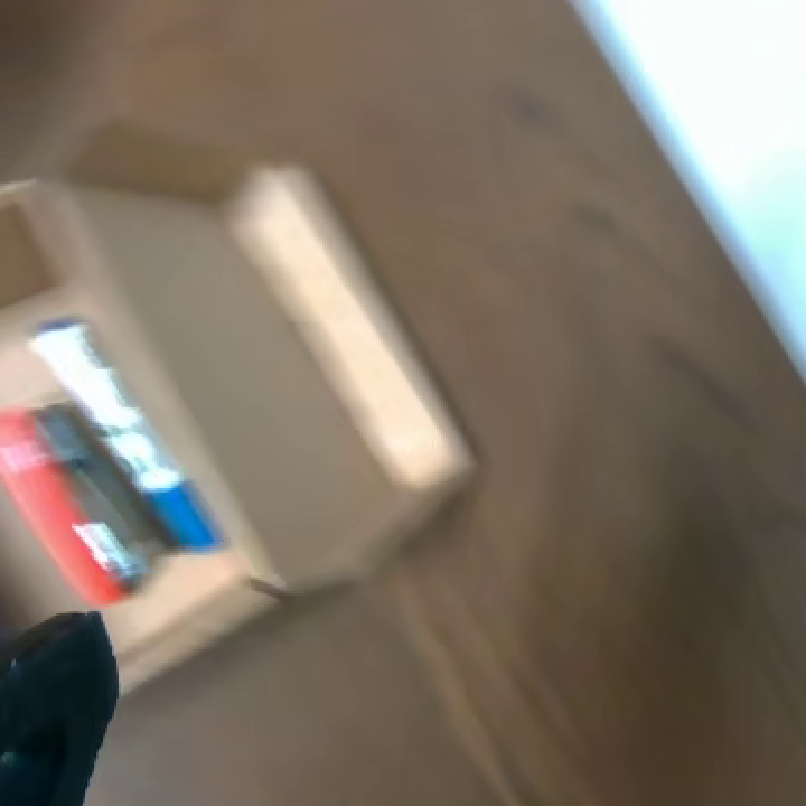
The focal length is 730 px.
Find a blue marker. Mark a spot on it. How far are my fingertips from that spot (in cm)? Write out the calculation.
Where the fingertips would meet: at (457, 666), depth ≈ 9.5 cm
Blue marker: at (66, 348), depth ≈ 36.9 cm
Ahead = object depth - fingertip depth = 36.9 - 9.5 = 27.4 cm
Right of the fingertips ≈ -20.0 cm
Down from the fingertips ≈ -6.1 cm
Distance = sqrt(ahead^2 + right^2 + down^2) = sqrt(27.4^2 + (-20.0)^2 + (-6.1)^2) = 34.5 cm
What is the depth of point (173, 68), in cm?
42.1
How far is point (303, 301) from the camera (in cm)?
41.5
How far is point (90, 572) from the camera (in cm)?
34.6
